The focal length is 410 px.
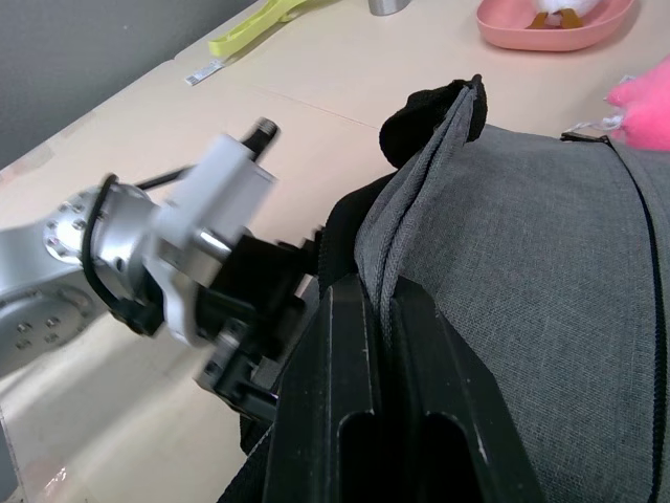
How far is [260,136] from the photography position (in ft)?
0.551

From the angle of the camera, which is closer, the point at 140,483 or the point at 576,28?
the point at 140,483

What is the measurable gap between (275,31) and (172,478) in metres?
0.591

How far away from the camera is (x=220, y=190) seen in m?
0.138

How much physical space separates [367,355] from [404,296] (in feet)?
0.061

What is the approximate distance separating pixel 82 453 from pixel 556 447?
26.0 centimetres

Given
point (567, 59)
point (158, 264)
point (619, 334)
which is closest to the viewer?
point (619, 334)

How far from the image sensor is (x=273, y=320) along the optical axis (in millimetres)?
176

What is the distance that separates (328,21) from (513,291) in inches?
22.99

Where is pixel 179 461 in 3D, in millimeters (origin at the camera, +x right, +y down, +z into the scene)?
(-83, 112, 220)

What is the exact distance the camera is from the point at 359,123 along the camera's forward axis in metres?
0.390

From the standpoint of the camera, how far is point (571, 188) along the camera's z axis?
0.144 meters

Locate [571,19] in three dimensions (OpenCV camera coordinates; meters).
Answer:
(0.228, -0.224, 0.387)

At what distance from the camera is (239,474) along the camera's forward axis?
77 millimetres

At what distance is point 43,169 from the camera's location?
523 millimetres

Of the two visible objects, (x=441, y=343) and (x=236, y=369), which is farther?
(x=236, y=369)

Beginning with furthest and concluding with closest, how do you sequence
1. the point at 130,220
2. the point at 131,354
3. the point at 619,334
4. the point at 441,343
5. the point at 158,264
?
1. the point at 131,354
2. the point at 130,220
3. the point at 158,264
4. the point at 619,334
5. the point at 441,343

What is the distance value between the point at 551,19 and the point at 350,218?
16.43 inches

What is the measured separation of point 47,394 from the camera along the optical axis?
0.276 metres

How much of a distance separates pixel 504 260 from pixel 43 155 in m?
0.637

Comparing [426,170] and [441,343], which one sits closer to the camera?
[441,343]

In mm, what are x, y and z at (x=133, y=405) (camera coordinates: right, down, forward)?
(-124, 94, 252)

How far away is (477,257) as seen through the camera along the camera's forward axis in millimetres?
114
